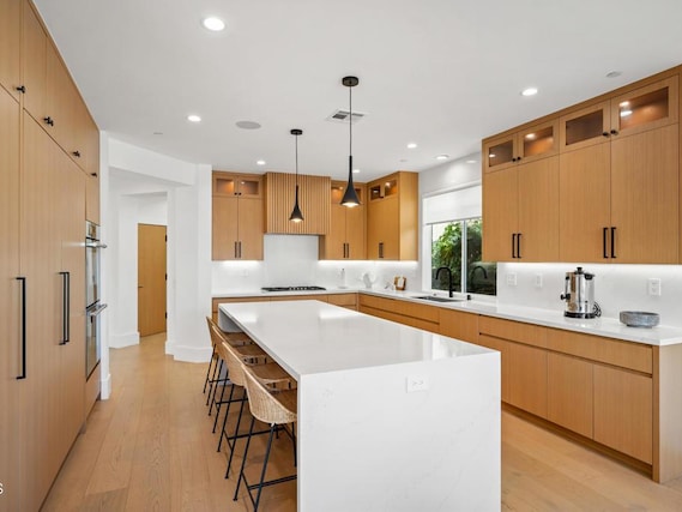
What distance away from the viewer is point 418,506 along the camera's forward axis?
198cm

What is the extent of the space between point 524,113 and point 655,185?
1178 millimetres

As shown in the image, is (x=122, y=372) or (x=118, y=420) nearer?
(x=118, y=420)

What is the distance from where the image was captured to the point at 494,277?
4.81m

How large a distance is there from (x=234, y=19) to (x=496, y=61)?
1625 mm

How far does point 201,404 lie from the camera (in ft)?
12.9

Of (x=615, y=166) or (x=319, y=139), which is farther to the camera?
(x=319, y=139)

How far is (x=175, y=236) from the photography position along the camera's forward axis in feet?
19.0

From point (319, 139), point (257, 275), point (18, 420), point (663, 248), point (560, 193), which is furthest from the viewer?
point (257, 275)

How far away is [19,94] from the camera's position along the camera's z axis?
1865mm

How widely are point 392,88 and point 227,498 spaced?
2.92 meters

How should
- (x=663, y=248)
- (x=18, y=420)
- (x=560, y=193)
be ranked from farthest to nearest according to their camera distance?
1. (x=560, y=193)
2. (x=663, y=248)
3. (x=18, y=420)

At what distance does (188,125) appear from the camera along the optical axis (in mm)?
3838

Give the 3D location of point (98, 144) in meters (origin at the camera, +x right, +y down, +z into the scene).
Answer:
(-2.35, -1.08, 3.91)

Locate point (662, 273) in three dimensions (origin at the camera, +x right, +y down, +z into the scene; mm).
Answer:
(2358, 133, 3013)

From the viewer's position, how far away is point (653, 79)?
281 centimetres

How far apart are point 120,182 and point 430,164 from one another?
4253 millimetres

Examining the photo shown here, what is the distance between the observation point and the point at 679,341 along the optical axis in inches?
103

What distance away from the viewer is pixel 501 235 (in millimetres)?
4113

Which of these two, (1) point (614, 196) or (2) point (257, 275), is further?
(2) point (257, 275)

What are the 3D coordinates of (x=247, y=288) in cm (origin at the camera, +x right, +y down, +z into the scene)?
(-144, 50, 624)

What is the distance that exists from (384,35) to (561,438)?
10.5 ft

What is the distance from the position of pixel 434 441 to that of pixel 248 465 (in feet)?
4.61
